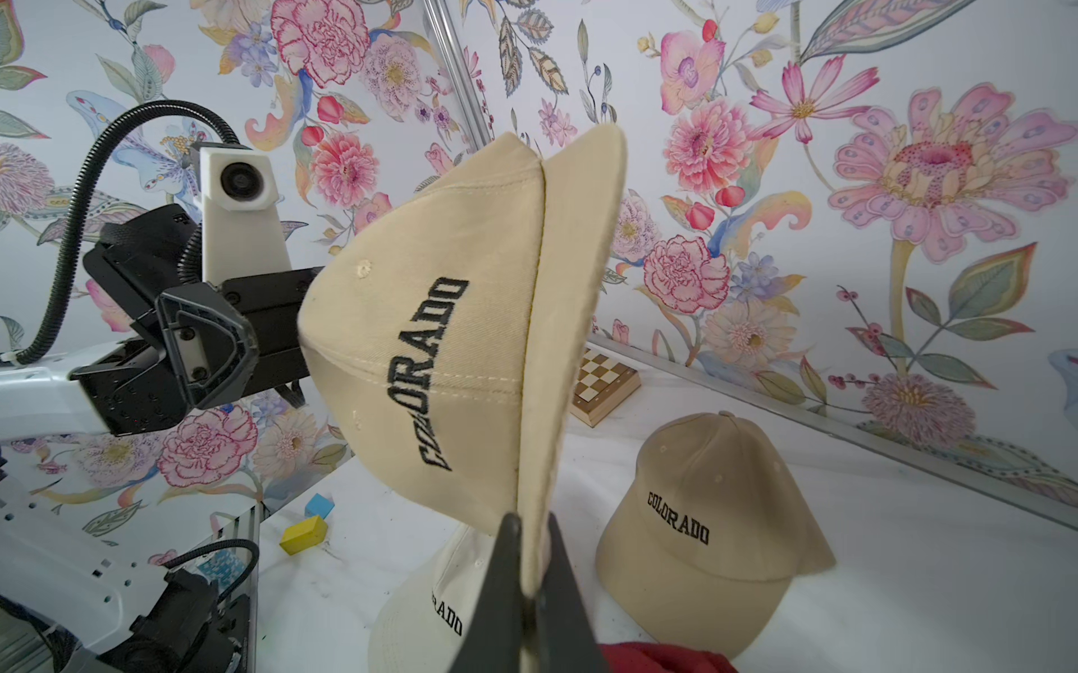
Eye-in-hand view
Getting the wooden chessboard at (608, 379) to the soft cream fabric cap at (424, 618) means moving it which way on screen, right or left? Return JSON.

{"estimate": "left"}

The soft cream fabric cap at (424, 618) is the destination. Which way should the tan cap at (713, 534) be pushed: left or right? Return JSON.

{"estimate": "left"}

hey, quick one: if someone slid the wooden chessboard at (608, 379) over to the soft cream fabric cap at (424, 618), would it be getting closer to the camera or farther from it? Return JSON.

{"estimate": "closer"}

